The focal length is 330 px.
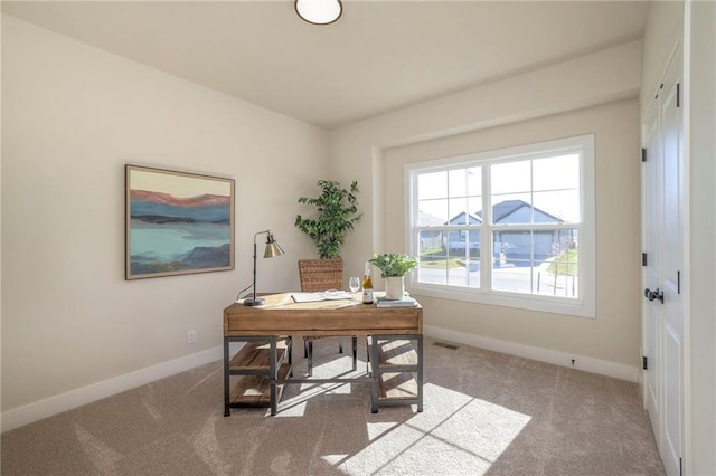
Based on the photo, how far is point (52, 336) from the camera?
8.12 feet

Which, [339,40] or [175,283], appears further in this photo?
[175,283]

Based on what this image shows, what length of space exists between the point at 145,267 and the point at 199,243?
1.77ft

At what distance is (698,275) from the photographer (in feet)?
3.86

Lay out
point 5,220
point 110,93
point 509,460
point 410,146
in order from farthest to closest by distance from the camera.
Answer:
point 410,146 → point 110,93 → point 5,220 → point 509,460

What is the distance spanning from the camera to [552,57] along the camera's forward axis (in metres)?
2.92

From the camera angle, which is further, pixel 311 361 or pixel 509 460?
pixel 311 361

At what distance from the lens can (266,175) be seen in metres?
4.06

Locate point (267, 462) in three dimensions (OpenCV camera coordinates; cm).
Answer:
(-52, 130, 190)

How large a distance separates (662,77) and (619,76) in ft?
3.69

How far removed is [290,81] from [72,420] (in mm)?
3357

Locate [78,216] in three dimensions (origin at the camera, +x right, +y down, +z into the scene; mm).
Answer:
(-2224, -174, 2602)

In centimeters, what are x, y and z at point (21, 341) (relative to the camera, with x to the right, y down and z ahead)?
(-240, 74, 233)

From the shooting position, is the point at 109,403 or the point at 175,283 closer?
the point at 109,403

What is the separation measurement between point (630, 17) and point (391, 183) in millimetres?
2785

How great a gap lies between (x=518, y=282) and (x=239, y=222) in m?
3.19

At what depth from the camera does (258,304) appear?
2.50 metres

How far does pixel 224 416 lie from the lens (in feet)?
7.77

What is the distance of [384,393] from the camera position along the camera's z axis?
8.25 ft

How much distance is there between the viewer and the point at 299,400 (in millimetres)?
2602

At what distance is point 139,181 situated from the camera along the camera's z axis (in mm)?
2914

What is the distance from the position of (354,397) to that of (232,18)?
302cm

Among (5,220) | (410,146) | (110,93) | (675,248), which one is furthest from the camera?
(410,146)
